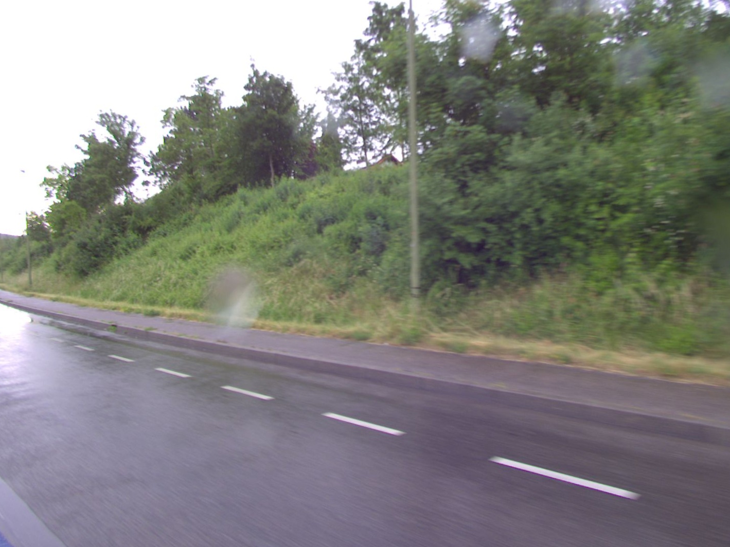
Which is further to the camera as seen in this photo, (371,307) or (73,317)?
(73,317)

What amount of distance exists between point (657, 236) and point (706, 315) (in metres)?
1.80

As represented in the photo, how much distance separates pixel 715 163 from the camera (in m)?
7.52

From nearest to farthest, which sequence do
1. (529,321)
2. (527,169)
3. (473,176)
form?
(529,321) → (527,169) → (473,176)

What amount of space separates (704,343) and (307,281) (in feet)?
32.6

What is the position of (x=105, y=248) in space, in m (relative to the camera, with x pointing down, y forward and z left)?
(-1.39, 29.90, 14.92)

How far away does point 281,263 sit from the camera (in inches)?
650

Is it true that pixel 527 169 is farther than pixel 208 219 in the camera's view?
No

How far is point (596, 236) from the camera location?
886cm

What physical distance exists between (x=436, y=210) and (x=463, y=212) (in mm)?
537

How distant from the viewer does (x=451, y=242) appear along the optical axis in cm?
1001

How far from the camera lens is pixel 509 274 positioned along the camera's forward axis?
33.2 ft

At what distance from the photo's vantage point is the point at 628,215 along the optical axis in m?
8.42

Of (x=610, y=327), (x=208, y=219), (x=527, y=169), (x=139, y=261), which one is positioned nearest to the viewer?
(x=610, y=327)

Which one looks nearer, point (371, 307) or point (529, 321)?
point (529, 321)

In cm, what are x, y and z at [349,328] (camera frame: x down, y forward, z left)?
(111, 1075, 33)

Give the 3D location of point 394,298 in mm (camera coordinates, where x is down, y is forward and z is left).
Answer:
(554, 11764, -684)

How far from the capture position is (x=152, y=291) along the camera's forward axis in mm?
19818

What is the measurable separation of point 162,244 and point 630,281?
71.4 feet

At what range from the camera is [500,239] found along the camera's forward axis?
9901 millimetres

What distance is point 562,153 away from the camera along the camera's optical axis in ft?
31.4

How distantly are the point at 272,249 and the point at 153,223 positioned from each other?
639 inches

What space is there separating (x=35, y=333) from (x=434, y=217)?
35.4 ft
